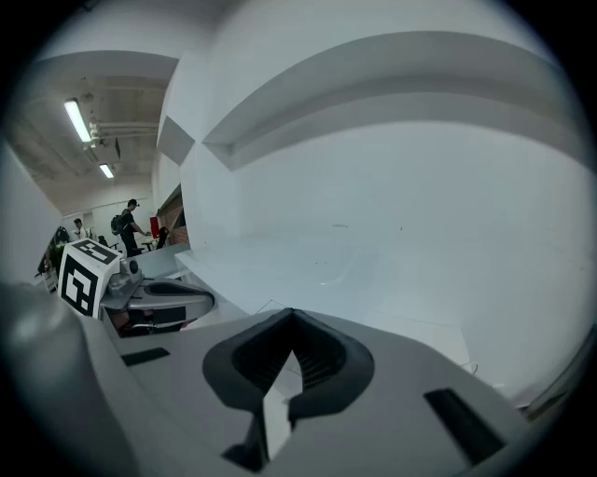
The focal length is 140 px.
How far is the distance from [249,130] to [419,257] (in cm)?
80.6

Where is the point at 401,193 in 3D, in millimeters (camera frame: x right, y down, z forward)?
(270, -119, 308)

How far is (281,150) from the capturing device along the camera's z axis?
47.4 centimetres

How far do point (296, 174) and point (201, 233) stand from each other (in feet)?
1.784

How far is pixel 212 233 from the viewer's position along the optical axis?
0.651 meters

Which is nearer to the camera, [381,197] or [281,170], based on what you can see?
[381,197]

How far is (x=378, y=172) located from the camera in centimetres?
32.8

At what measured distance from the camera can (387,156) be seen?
0.301 m

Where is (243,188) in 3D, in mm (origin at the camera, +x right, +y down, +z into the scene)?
(-263, -249, 649)

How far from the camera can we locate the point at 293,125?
419 millimetres

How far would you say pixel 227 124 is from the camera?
1.447 ft

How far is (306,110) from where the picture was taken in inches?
14.80

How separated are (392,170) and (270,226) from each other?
49.2cm

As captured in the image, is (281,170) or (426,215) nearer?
(426,215)

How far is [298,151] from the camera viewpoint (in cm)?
43.9

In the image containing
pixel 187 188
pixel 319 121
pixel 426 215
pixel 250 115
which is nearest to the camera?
pixel 426 215

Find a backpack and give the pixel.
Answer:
(116, 224)

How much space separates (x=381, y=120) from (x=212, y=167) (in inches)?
28.89
